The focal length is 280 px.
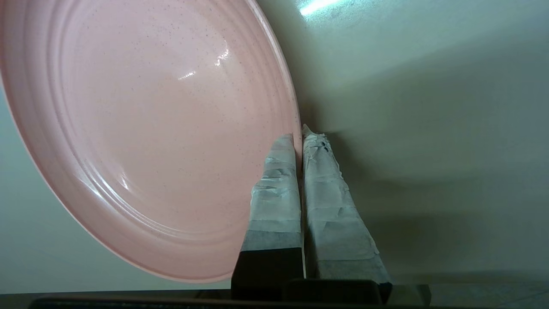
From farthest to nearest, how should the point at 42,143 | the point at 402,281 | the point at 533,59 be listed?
the point at 42,143 → the point at 402,281 → the point at 533,59

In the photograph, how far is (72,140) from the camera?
0.631ft

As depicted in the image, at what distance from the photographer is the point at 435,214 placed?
128mm

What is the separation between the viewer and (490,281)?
0.446 feet

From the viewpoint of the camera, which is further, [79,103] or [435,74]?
[79,103]

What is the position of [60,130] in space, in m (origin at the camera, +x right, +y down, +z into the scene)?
(-0.150, -0.019, 0.190)

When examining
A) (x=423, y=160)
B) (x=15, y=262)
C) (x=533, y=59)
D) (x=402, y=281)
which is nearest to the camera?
(x=533, y=59)

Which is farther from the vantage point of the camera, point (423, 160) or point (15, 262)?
point (15, 262)

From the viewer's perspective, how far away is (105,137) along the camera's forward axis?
0.19m

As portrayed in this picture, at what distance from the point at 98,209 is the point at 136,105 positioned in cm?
8.8

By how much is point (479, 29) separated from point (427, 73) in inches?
0.80

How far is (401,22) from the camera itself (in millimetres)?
102

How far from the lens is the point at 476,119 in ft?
0.35

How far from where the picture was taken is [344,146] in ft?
0.43

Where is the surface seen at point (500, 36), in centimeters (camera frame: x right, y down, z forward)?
(7.8, -4.2, 9.4)

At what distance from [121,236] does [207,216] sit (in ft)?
0.23

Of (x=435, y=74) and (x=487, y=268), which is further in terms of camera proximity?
(x=487, y=268)

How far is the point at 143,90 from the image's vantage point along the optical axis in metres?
0.16

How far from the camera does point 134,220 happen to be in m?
0.20

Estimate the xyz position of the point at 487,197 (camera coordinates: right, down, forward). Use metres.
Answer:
(0.091, 0.017, 0.117)

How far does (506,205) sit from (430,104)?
0.06m

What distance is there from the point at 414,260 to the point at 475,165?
0.06 meters

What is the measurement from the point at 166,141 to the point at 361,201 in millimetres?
121
